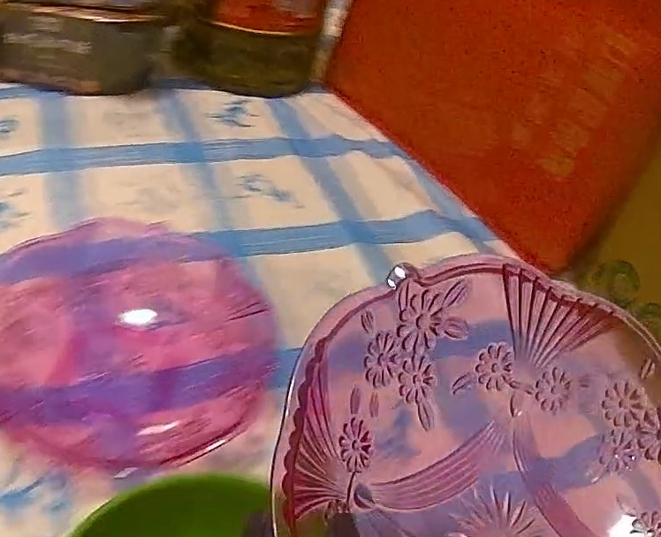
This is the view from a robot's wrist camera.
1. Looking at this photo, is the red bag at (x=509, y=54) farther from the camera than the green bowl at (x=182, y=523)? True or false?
true
